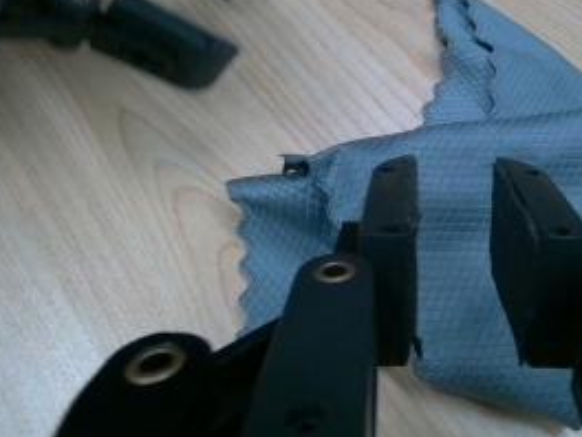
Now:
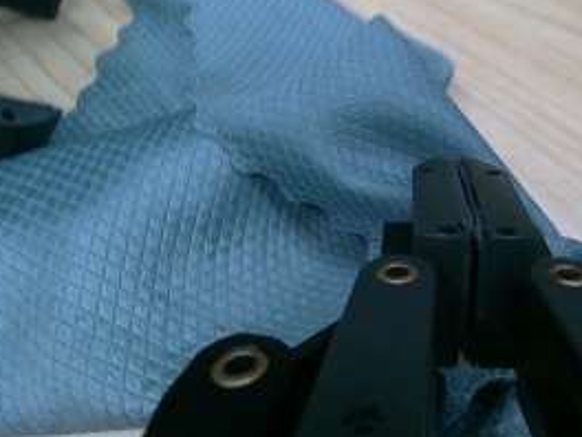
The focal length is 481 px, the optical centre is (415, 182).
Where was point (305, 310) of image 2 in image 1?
out of view
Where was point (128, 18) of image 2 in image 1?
[439, 76]
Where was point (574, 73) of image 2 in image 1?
out of view
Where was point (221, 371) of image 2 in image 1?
on the gripper
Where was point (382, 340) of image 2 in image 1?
on the gripper
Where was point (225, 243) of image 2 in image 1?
hidden
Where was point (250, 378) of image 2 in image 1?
on the gripper
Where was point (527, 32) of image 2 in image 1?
out of view
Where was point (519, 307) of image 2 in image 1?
on the gripper
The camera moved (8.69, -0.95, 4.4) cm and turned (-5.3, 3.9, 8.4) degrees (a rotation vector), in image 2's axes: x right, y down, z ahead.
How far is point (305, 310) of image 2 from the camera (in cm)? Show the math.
In image 1: out of view, so can't triangulate
Estimated depth ≈ 9.4 cm
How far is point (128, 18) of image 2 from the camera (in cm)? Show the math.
In image 1: (439, 76)
Lens distortion: small
Corrected for the turn = (439, 76) rotated by (5.3, -3.9, -8.4) degrees = (387, 28)
Parallax in x = 387 - 128 = 259 px
Pixels from centre = 387 - 415 = -28 px
Depth = (focal length * move right - pixels from centre * move ahead) / parallax = (481 * 8.69 - (-28) * 4.4) / 259 = (4179.89 - (-123.2)) / 259 = 4303.09 / 259 = 16.6 cm
